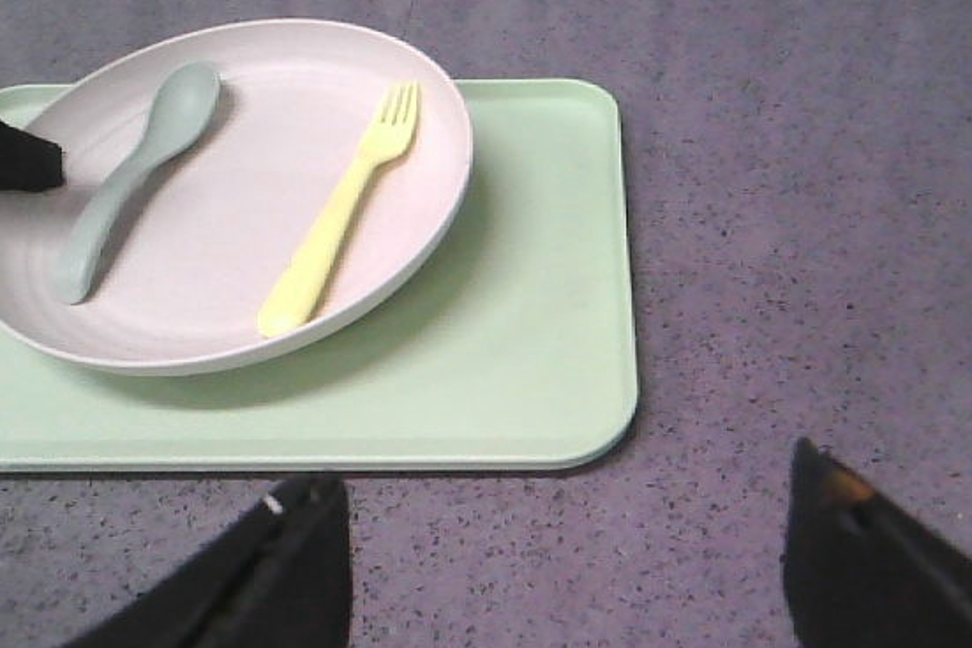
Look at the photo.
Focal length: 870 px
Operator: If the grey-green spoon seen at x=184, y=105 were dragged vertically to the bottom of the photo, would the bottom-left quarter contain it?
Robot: yes
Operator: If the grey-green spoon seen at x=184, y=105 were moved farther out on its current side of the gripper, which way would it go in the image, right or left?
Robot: left
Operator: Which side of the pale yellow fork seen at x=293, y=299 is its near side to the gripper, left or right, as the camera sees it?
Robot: right
